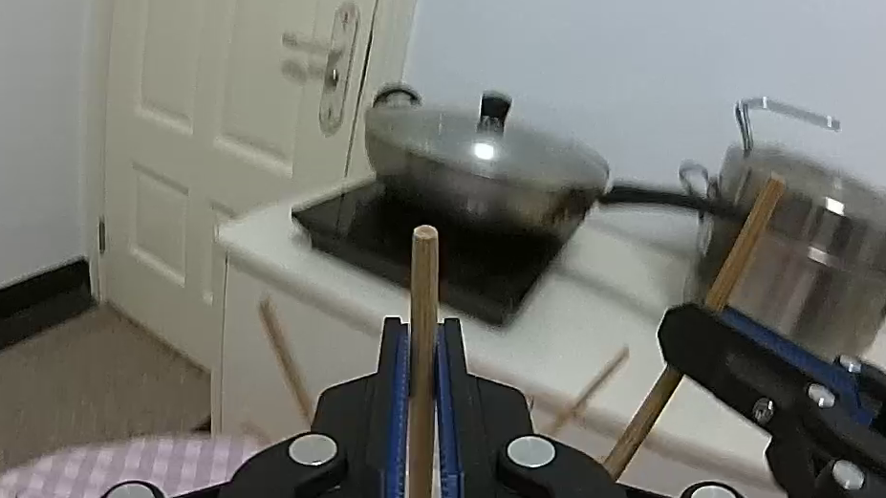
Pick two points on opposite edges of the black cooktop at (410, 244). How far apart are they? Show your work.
True span: about 27.2 cm
Opposite edges: (297, 209), (534, 284)
Apparent span = sqrt((534 - 297)^2 + (284 - 209)^2) = 249 px
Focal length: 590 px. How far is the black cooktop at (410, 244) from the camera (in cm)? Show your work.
Depth = focal length * true span / apparent span = 590 * 27.2 / 249 = 64.4 cm
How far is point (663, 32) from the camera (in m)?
0.83
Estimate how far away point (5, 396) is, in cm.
114.7
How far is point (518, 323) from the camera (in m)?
0.60
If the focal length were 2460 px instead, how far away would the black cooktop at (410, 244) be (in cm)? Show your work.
Depth = focal length * true span / apparent span = 2460 * 27.2 / 249 = 268.7 cm
